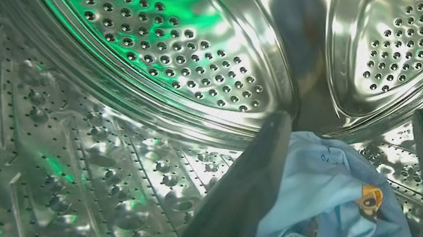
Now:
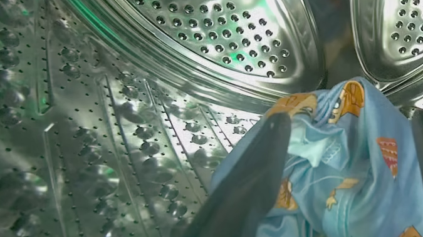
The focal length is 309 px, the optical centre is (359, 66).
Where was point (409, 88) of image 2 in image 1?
[378, 123]
